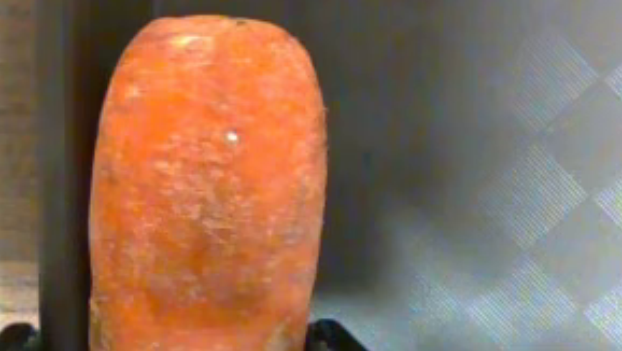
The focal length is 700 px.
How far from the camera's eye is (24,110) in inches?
3.97

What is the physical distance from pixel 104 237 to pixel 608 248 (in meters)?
0.077

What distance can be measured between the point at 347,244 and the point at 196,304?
35 mm

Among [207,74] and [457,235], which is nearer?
[207,74]

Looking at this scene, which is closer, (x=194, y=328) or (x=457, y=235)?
(x=194, y=328)

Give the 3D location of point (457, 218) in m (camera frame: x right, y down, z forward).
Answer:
(0.021, 0.006, 0.113)

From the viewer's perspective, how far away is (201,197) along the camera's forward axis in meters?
0.079

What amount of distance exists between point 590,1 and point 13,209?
9.2cm

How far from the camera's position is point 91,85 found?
0.318 feet

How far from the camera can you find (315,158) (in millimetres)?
85

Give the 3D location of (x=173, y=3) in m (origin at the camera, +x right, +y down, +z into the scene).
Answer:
(-0.020, -0.025, 0.098)

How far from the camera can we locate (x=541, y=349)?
120mm

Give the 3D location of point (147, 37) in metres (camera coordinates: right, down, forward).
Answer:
(-0.020, -0.017, 0.082)

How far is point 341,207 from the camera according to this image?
0.358 feet

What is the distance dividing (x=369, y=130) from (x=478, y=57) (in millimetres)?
19

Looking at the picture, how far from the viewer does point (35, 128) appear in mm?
99

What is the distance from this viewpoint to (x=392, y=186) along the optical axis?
110mm

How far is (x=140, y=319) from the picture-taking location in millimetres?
82

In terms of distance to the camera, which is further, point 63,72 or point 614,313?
point 614,313

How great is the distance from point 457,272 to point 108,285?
5.6cm

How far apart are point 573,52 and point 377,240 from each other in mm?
40
